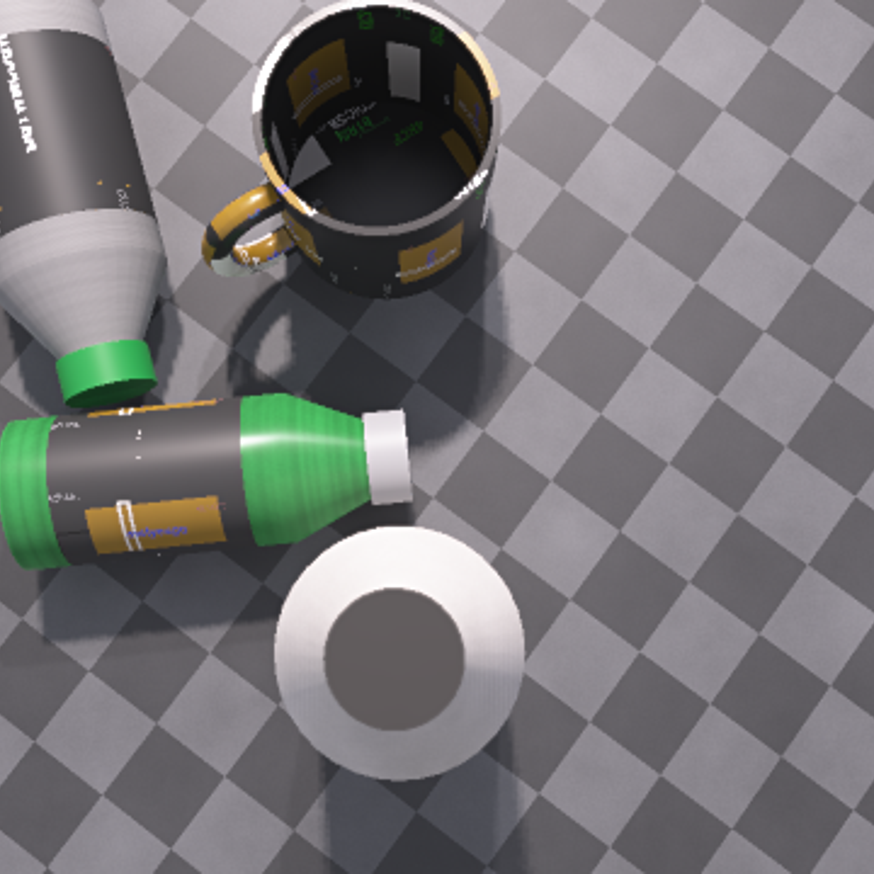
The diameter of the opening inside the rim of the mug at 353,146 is 69 mm.
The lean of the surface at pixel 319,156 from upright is 90°.
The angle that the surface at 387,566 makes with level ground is 61°.
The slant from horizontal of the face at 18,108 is 2°.
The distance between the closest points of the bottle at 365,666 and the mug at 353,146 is 87 mm.
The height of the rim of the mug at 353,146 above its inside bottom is 73 mm.
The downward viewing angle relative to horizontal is 82°.
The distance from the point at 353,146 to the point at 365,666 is 237 mm.
